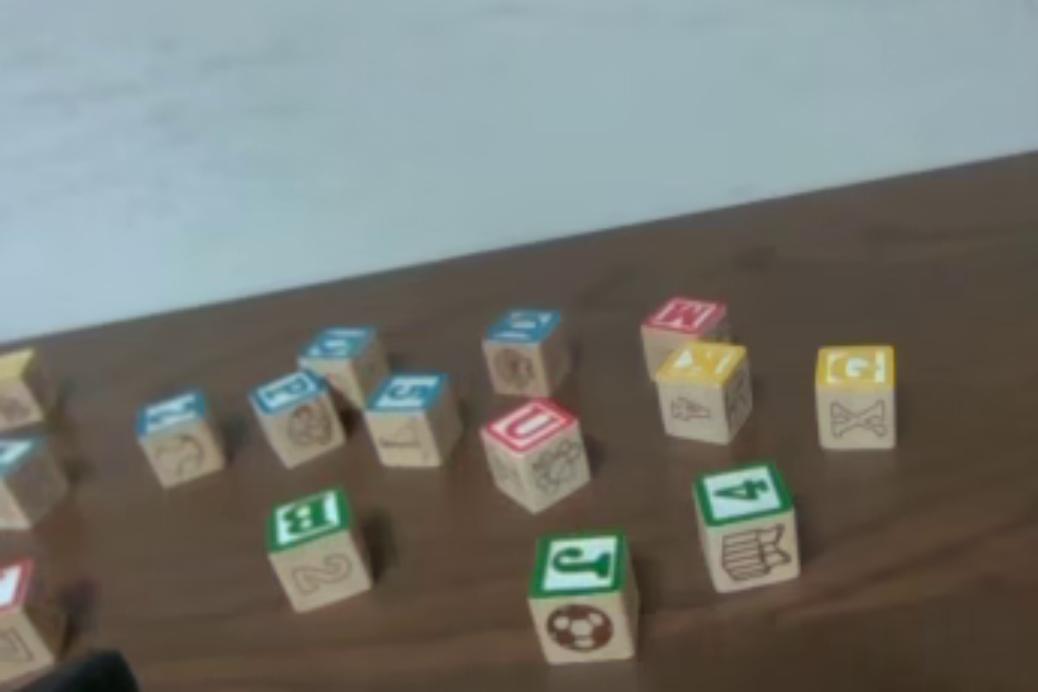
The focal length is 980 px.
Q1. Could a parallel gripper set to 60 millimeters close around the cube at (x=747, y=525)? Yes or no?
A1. Yes.

